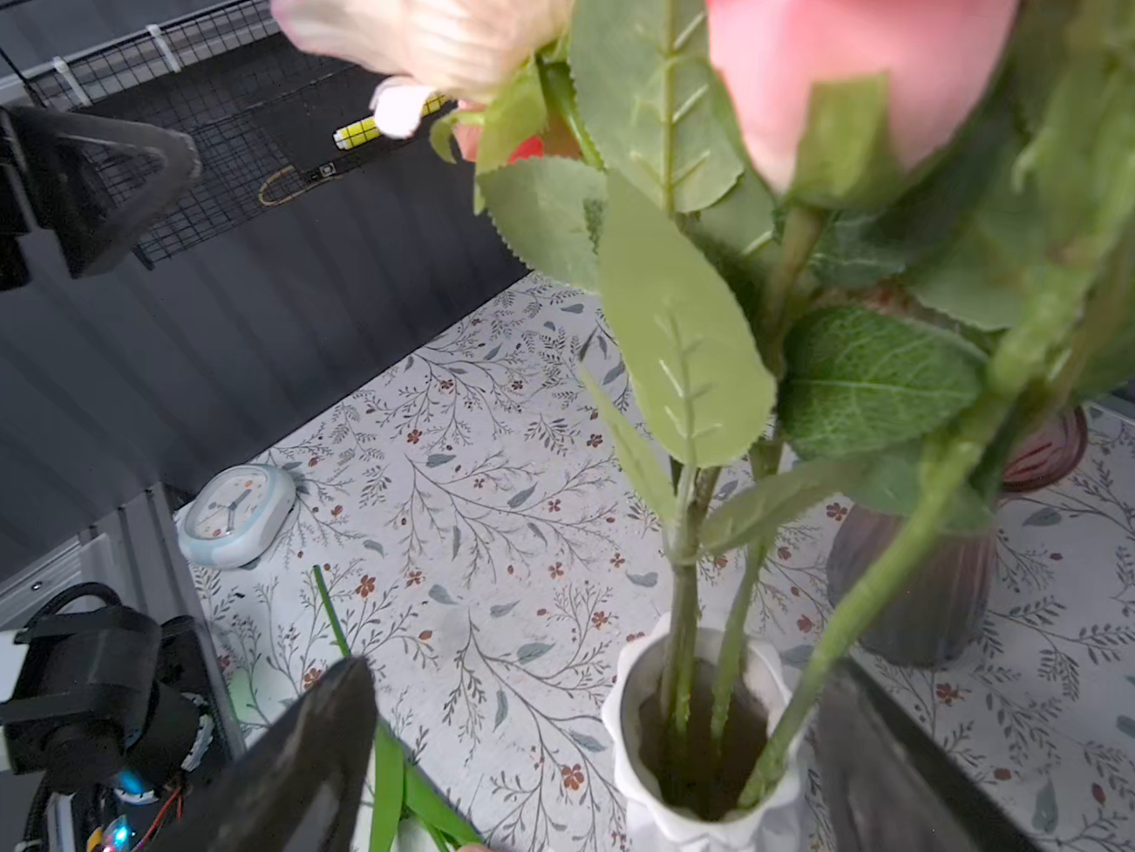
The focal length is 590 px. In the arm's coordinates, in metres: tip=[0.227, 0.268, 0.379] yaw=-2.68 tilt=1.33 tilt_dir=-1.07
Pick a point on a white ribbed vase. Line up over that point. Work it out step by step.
White ribbed vase: pixel (704, 826)
Where the gripper would land: below the image
Error right in the image ≈ 0.016 m
Error up in the image ≈ 0.010 m
Image right, in the arm's axes = (cos(yaw), sin(yaw)) = (cos(-2.68), sin(-2.68)) = (-0.895, -0.445)
Image up, in the arm's axes = (-sin(yaw), cos(yaw)) = (0.445, -0.895)
Move = error right × image right + error up × image up = 0.016 × (-0.895, -0.445) + 0.010 × (0.445, -0.895) = (-0.010, -0.016) m
New position = tip + move = (0.227, 0.268) + (-0.010, -0.016) = (0.217, 0.252) m
Length of the move = √((-0.010)² + (-0.016)²) = 0.019 m
Lined up before moving (within 0.02 m)? 0.019 < 0.02, so yes
